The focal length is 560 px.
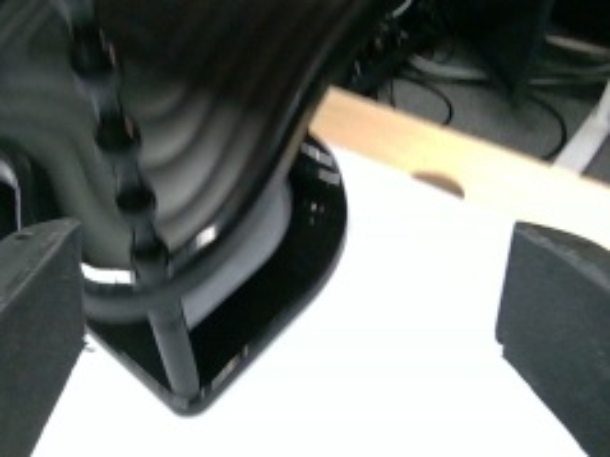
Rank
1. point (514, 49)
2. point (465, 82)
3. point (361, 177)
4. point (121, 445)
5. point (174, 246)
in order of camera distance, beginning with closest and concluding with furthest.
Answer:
point (174, 246)
point (121, 445)
point (361, 177)
point (514, 49)
point (465, 82)

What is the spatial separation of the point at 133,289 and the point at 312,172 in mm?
221

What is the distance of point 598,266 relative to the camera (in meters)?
0.081

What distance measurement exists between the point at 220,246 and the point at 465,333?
17.4 centimetres

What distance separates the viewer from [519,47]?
4.959 ft

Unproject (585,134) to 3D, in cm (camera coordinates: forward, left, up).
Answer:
(164.5, -77.7, 26.7)

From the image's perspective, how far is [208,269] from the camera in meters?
0.231

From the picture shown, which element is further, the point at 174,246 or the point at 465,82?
the point at 465,82

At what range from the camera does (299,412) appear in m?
0.299

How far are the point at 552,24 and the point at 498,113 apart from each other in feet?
1.777

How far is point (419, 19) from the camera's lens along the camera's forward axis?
1.874 m

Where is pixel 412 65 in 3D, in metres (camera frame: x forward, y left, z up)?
(1.969, -0.366, 0.570)

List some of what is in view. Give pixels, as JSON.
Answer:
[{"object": "floor", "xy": [511, 105]}]

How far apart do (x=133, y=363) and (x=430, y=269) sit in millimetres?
193

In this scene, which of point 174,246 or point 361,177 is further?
point 361,177

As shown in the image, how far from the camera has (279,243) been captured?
0.370m

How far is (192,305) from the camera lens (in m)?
0.347

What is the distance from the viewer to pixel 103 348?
1.059 feet
